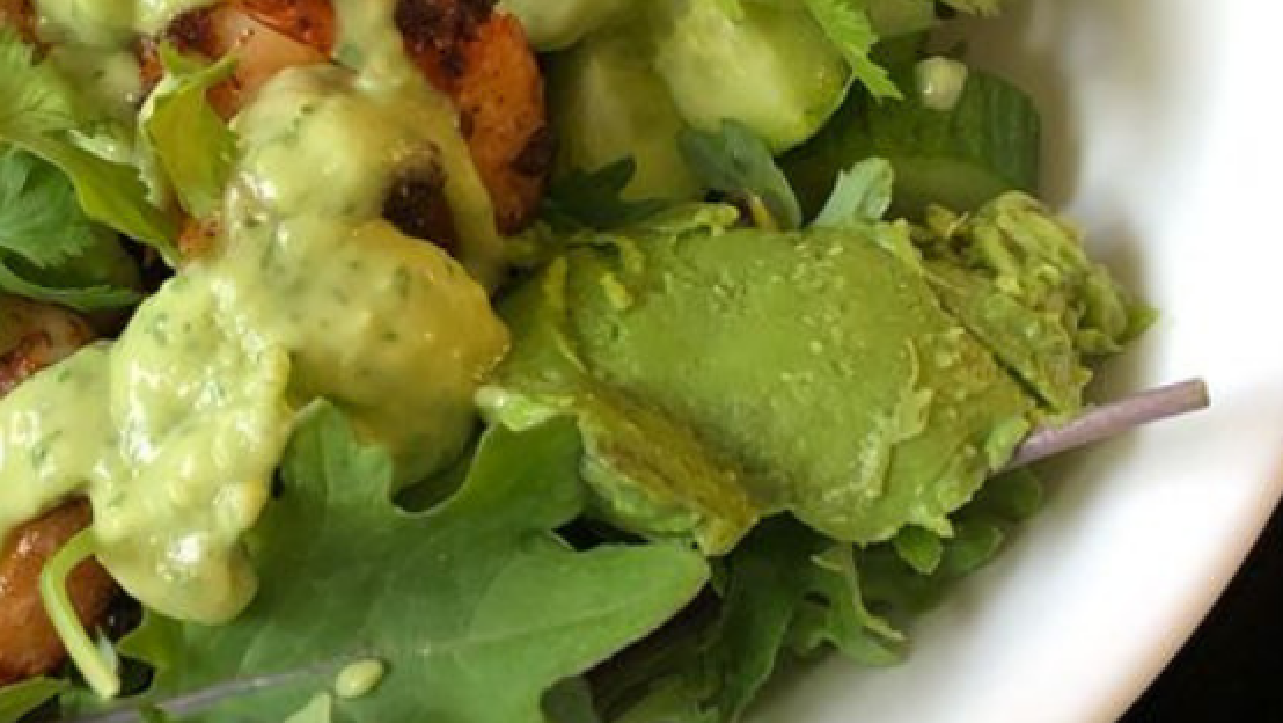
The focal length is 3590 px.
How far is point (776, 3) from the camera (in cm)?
37.2
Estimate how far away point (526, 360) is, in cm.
34.8
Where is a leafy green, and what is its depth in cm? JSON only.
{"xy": [434, 640], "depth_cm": 33.8}
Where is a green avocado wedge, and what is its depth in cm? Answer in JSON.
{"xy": [800, 367], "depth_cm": 35.0}
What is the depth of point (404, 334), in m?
0.339
